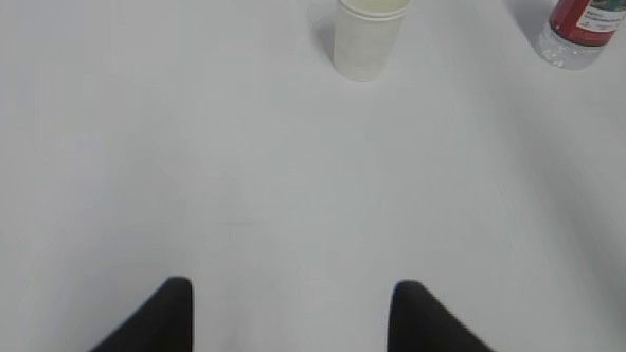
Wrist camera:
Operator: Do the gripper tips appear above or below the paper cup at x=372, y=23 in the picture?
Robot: below
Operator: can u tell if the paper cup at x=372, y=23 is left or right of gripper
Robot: right
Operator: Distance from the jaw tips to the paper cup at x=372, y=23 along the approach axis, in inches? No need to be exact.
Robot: 15
